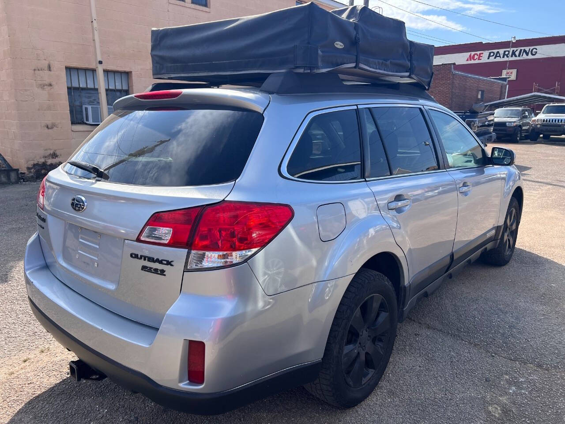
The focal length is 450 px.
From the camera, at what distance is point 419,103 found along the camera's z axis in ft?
11.4

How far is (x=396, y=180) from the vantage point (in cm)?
286

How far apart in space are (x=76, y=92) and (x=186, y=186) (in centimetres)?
1037

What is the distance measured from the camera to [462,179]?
365cm

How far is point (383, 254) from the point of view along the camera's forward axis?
2.72 meters

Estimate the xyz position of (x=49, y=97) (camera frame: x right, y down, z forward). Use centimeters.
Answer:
(-531, -260, 1027)

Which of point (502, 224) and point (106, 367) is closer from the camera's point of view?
point (106, 367)

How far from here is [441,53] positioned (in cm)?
4412

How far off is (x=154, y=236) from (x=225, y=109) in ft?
2.40

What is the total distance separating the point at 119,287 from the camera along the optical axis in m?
2.05

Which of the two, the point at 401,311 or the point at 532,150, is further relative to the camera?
the point at 532,150

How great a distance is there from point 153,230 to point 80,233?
0.55 m

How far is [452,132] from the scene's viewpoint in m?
3.88

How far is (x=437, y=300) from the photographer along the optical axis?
161 inches

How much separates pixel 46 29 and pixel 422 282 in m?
10.3

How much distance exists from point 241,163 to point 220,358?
33.2 inches

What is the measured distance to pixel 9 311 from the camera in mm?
3670

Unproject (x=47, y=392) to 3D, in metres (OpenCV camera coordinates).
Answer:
(-1.41, 1.08, 2.70)

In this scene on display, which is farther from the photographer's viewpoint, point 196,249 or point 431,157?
point 431,157

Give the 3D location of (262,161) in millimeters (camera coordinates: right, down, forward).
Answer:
(-89, -228, 2049)

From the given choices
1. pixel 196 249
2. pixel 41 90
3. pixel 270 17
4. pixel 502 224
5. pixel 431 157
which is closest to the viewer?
pixel 196 249

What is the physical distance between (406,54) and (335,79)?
0.85 metres

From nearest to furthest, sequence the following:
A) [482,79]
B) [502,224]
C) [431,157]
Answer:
[431,157]
[502,224]
[482,79]
